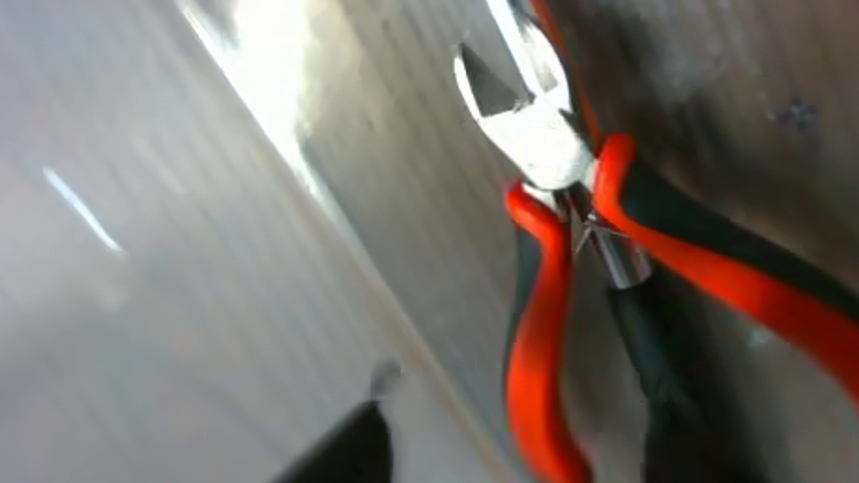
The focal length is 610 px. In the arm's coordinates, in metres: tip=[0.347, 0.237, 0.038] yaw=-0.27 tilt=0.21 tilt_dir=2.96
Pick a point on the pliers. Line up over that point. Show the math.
Pliers: pixel (652, 227)
Where the gripper would land: (550, 322)
Error right in the picture ~ 0.018 m
Error up in the picture ~ 0.027 m
Picture right, in the arm's axes = (cos(yaw), sin(yaw)) = (cos(-0.27), sin(-0.27)) = (0.964, -0.267)
Picture up, in the arm's axes = (-sin(yaw), cos(yaw)) = (0.267, 0.964)
Move = error right * picture right + error up * picture up = 0.018 * (0.964, -0.267) + 0.027 * (0.267, 0.964) = (0.025, 0.021) m
Goal = tip + move = (0.347, 0.237) + (0.025, 0.021) = (0.372, 0.258) m
Length of the move = sqrt(0.025**2 + 0.021**2) = 0.033 m
Lined up to begin with (within 0.02 m)? 0.033 >= 0.02, so no
